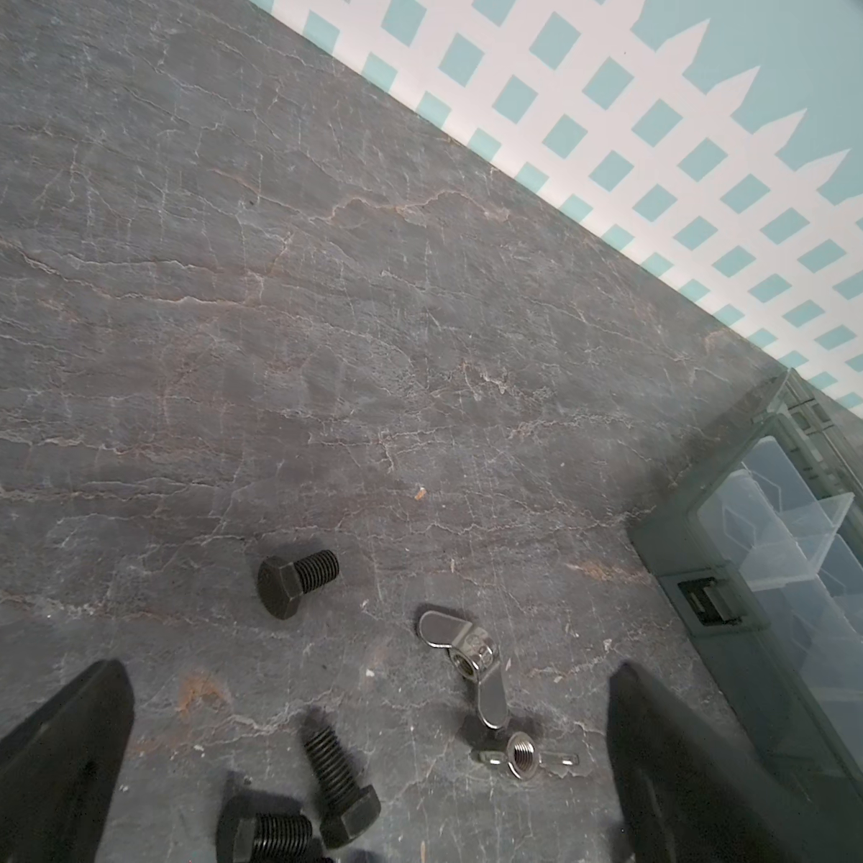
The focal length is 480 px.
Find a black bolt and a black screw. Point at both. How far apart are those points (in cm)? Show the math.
Black bolt: pixel (288, 580), depth ~ 19.9 cm
Black screw: pixel (288, 834), depth ~ 17.1 cm
Difference in the image plane ~ 7.6 cm
Depth difference = 19.9 - 17.1 = 2.8 cm
Straight-line distance = sqrt(difference in the image plane**2 + depth difference**2) = sqrt(7.6**2 + 2.8**2) = 8.1 cm
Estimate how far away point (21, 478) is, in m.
0.191
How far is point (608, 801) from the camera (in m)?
0.245
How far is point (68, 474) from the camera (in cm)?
19.8
